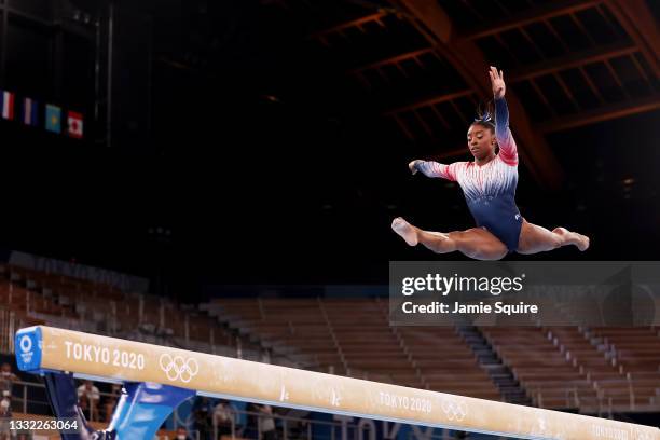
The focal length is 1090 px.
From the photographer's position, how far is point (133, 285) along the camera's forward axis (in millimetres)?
27156

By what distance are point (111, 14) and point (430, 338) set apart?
1009 centimetres

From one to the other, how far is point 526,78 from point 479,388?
21.6 feet

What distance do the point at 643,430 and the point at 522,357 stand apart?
12929 millimetres

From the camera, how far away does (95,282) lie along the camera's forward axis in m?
25.9

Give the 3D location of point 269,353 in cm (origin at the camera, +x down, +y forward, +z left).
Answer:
(297, 2439, 136)

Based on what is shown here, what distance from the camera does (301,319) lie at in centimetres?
2617

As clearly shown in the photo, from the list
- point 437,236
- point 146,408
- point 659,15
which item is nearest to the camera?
point 146,408

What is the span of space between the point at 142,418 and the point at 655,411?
16.4 m

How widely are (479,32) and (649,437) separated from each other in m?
12.5

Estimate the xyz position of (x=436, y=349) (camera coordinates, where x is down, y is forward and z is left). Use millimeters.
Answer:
(2930, 24656, -2395)

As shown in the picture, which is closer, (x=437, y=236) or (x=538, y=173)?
(x=437, y=236)

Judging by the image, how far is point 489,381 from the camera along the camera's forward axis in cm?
2339

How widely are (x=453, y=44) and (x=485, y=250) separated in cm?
1276

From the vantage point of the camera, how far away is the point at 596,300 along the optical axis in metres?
16.1

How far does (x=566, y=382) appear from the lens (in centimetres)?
2280

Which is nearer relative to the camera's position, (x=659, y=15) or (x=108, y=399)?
(x=108, y=399)

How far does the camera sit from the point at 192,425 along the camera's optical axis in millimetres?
16703

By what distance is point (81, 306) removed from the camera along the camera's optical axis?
22.3 m

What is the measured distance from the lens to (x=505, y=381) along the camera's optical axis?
23.6 m

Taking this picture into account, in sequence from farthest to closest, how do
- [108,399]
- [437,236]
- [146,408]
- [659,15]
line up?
1. [659,15]
2. [108,399]
3. [437,236]
4. [146,408]

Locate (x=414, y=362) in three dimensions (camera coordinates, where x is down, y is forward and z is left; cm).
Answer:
(315, 2412, -187)

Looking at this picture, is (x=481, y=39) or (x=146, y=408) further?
(x=481, y=39)
